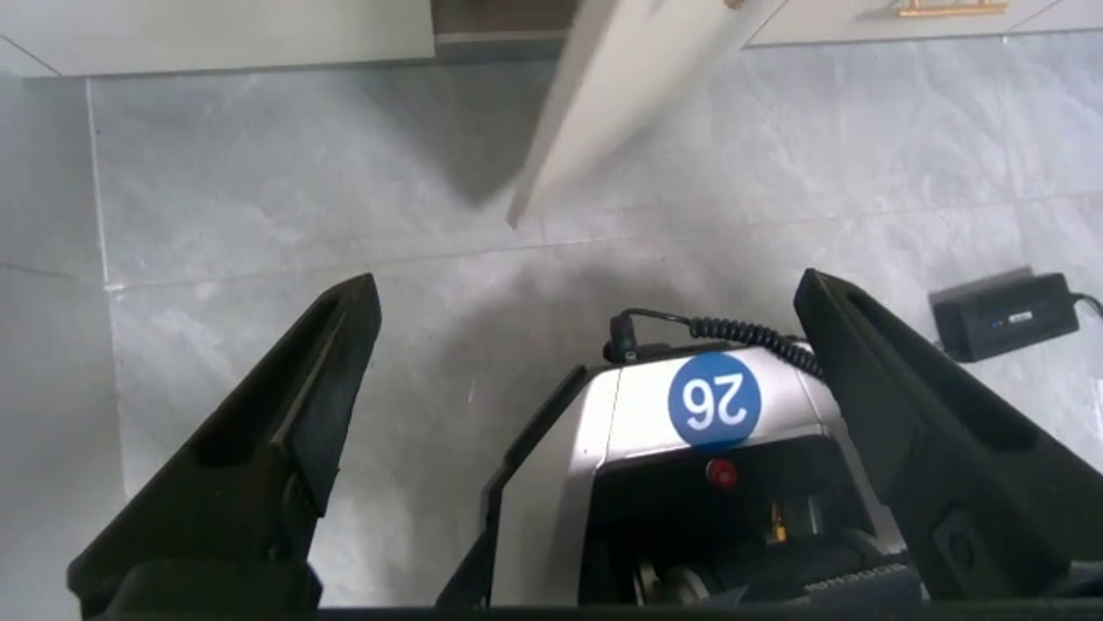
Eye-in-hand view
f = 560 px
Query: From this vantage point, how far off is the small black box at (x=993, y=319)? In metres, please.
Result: The small black box at (x=993, y=319) lies at roughly 0.827 metres from the camera.
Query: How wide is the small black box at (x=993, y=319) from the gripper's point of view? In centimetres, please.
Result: Width-wise, the small black box at (x=993, y=319) comes in at 9.8 centimetres.
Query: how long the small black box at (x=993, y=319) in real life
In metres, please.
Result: Physically, the small black box at (x=993, y=319) is about 0.214 metres in length.
